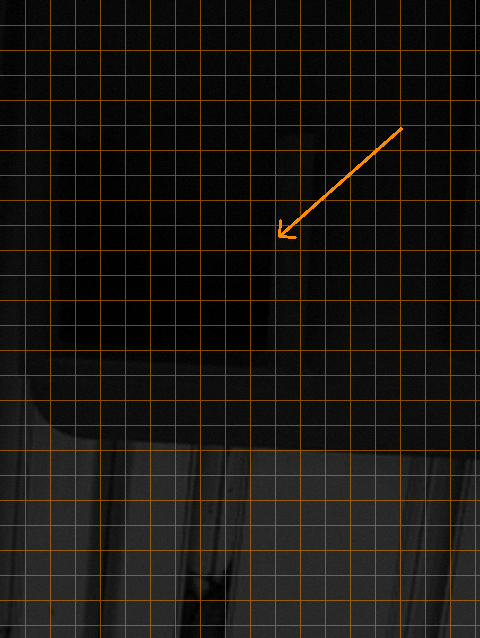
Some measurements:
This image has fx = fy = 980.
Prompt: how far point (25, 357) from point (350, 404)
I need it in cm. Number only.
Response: 5.1

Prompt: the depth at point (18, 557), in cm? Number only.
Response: 17.7

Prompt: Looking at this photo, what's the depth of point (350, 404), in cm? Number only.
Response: 15.7

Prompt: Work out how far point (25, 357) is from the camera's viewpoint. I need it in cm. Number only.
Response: 13.8

